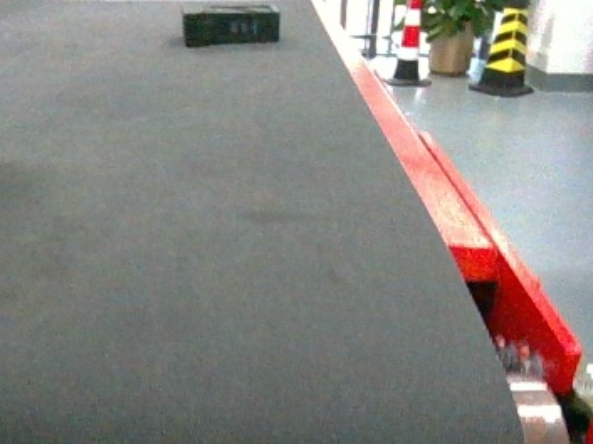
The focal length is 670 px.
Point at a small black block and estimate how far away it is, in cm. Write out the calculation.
Position in the image: (232, 22)
Opposite edges: (183, 28), (280, 22)
Span in the image = sqrt((280 - 183)^2 + (28 - 22)^2) = 97 px
Real span ≈ 14.1 cm
Distance from the camera = focal length * real span / span in the image = 670 * 14.1 / 97 = 97.4 cm
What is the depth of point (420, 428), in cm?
27.2
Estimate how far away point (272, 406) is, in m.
0.28
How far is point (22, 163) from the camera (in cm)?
50.7
